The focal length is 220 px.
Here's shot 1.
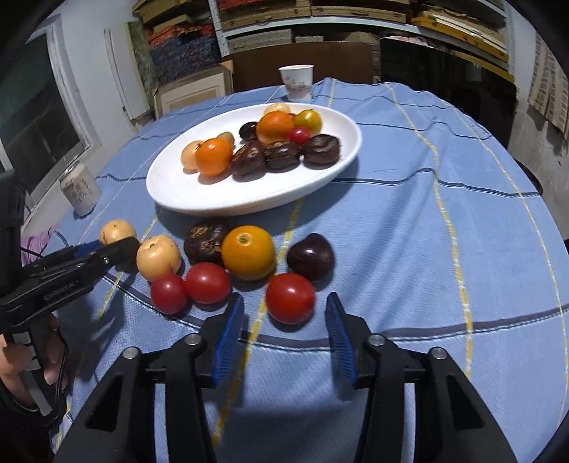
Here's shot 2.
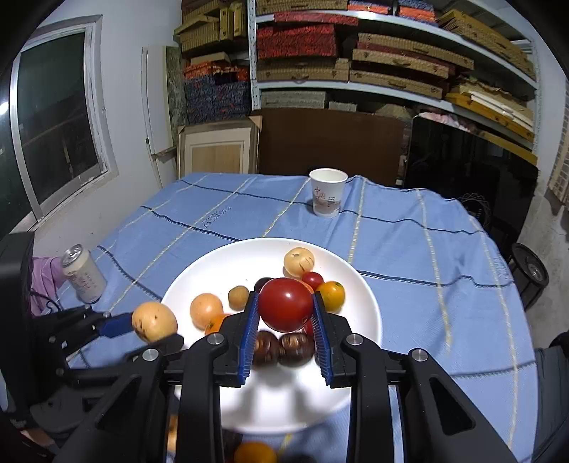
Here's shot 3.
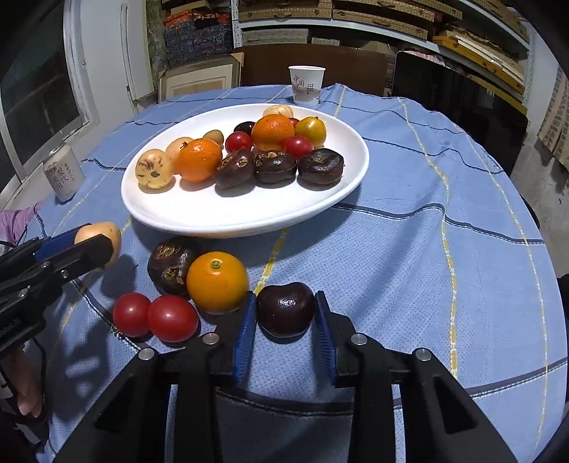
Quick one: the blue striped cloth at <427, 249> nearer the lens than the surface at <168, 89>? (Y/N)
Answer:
Y
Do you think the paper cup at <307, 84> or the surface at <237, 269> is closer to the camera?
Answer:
the surface at <237, 269>
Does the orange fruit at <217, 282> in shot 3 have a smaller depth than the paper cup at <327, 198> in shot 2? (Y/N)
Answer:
Y
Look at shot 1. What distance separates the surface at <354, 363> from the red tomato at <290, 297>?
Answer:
5.7 cm
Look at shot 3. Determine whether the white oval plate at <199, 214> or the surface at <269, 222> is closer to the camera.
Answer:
the surface at <269, 222>
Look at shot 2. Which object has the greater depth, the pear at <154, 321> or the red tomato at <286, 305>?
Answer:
the pear
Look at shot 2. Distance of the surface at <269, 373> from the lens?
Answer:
19.8 cm
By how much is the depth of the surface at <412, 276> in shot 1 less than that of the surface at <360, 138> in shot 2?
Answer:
92.4 cm
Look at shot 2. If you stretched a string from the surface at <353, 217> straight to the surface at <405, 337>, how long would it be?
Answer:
26.7 cm
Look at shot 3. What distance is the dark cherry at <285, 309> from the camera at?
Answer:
10.7 cm
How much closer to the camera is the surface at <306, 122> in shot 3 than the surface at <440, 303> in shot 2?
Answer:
3.7 cm
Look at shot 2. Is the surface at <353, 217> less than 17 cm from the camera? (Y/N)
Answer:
N
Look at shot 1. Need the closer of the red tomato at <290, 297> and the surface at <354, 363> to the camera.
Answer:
the surface at <354, 363>
